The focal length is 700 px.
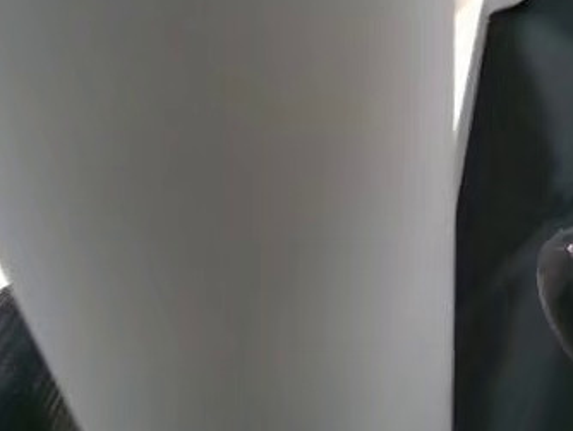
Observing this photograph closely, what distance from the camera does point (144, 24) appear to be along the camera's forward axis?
41 mm

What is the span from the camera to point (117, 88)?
43 mm

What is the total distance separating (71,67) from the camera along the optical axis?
0.04 m

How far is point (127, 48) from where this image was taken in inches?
1.64

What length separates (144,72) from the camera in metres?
0.04

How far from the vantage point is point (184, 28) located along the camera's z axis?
0.04m

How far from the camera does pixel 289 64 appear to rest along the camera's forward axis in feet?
0.14

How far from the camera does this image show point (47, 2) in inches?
1.57

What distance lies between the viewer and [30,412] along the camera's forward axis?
0.212ft
